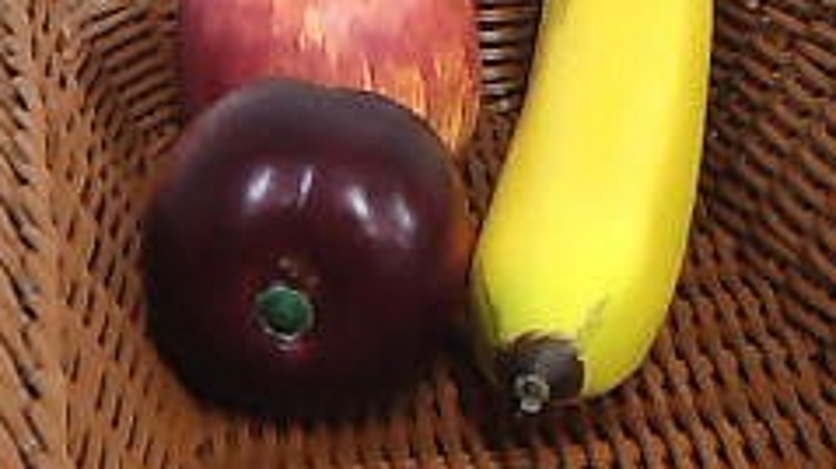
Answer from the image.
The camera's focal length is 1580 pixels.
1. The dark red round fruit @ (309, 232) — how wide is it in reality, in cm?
about 6.2 cm
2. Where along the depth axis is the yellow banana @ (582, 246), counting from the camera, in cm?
about 29.7 cm
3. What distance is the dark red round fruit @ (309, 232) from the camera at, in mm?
about 289 mm
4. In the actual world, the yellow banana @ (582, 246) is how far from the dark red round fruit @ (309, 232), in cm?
about 5.2 cm
